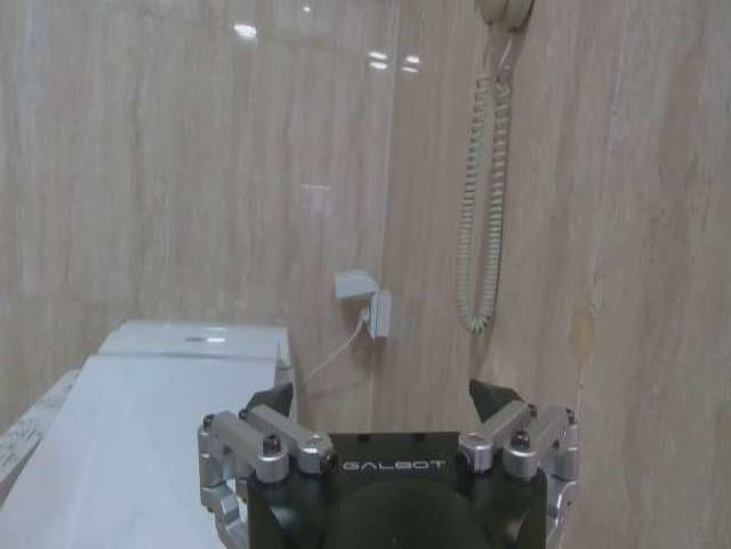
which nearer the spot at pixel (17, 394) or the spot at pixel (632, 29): The spot at pixel (632, 29).
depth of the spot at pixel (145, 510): 0.457 m.
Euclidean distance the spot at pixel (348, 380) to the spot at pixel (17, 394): 0.734 m.
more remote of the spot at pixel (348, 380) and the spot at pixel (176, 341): The spot at pixel (348, 380).
